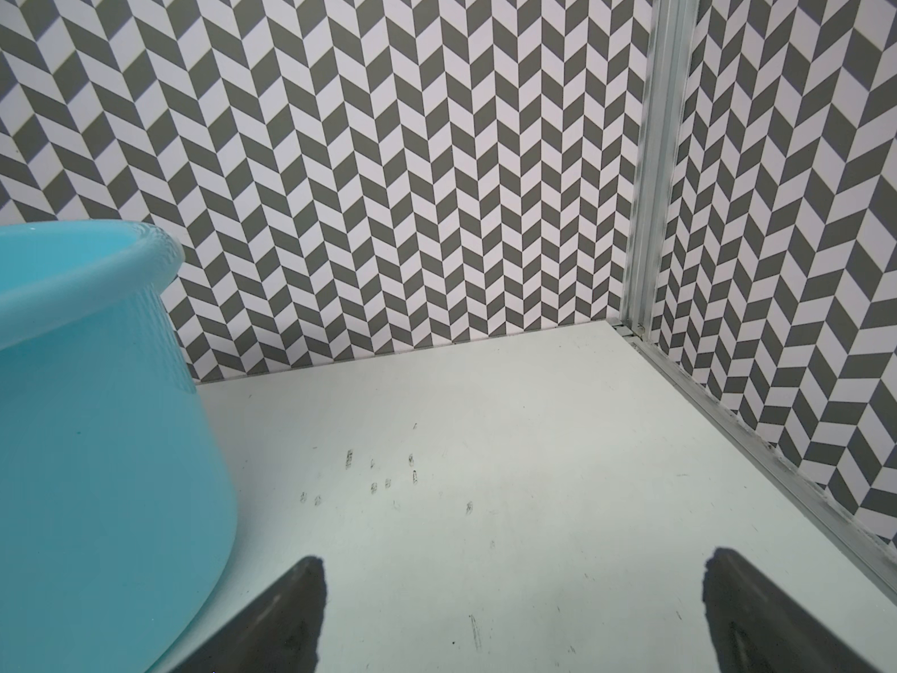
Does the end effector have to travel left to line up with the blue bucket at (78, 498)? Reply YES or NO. YES.
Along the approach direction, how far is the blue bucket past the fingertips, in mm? 41 mm.
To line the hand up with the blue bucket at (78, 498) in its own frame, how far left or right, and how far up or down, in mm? Left: 160 mm; down: 24 mm.
